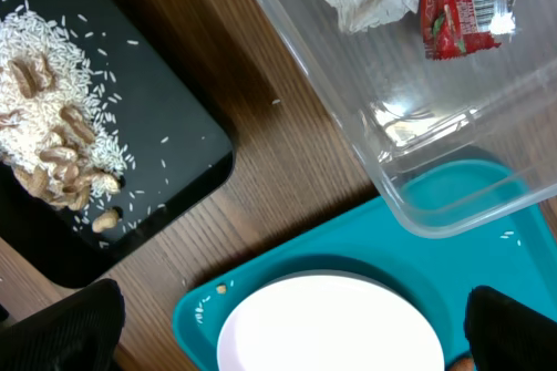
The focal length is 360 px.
1. How far should you strafe to line up with the red wrapper (cm)?
8.9 centimeters to the right
2. Could you tell me how far to the left or right the black tray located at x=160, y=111 is from the fingers (cm)?
9.6 centimeters to the left
3. How far forward must the end effector still travel before its fingertips draw even with the red wrapper (cm)?
14.2 centimeters
